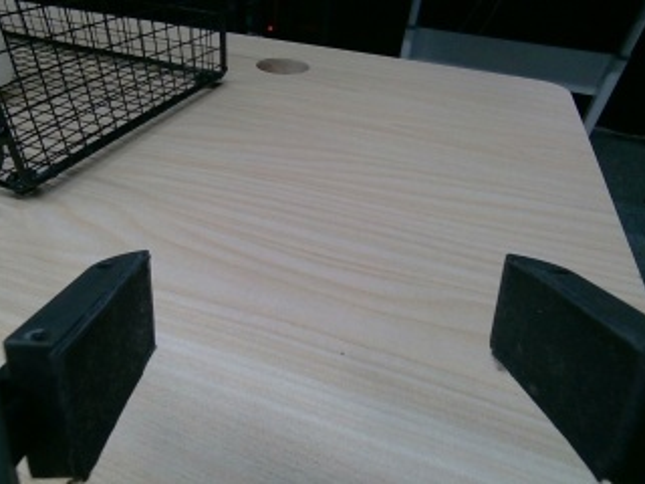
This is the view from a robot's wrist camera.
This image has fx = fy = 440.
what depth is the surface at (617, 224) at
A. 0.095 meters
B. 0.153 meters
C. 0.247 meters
C.
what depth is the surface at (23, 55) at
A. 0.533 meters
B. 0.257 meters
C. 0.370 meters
C.
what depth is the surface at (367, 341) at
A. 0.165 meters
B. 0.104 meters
A.
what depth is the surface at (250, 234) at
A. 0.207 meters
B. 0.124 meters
A.
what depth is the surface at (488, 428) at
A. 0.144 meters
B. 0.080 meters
A.
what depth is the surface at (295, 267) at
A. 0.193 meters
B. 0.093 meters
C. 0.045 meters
A.
